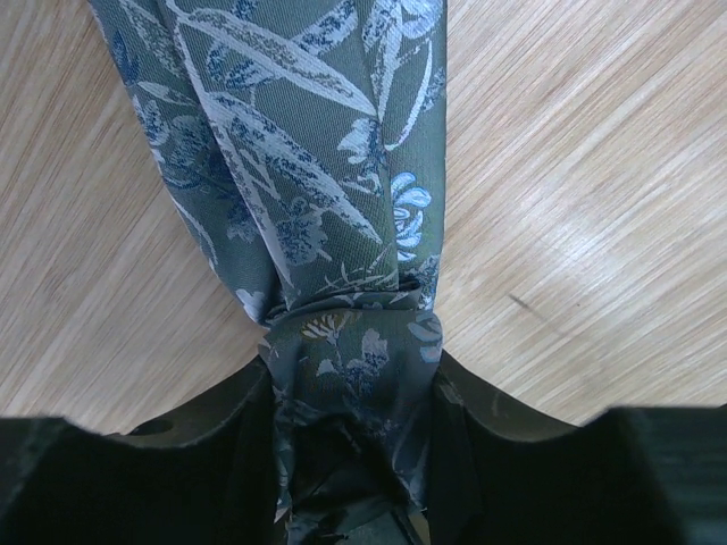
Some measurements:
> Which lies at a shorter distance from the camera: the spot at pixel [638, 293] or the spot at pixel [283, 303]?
the spot at pixel [283, 303]
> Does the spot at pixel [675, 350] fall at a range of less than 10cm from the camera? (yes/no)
no
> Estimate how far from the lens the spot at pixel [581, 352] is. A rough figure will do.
19cm
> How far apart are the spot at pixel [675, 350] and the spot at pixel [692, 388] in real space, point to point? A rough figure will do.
5cm
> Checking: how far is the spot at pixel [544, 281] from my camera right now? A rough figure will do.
15cm
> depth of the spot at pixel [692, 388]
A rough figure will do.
22cm
